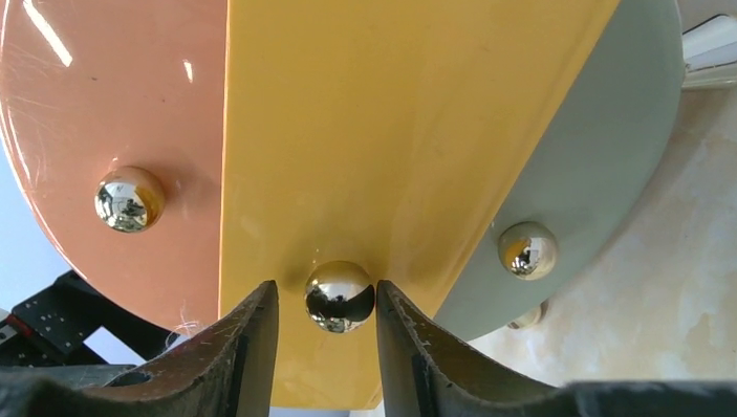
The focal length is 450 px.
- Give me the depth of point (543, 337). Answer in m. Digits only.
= 0.260
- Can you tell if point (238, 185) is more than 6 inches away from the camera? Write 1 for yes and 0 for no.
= 0
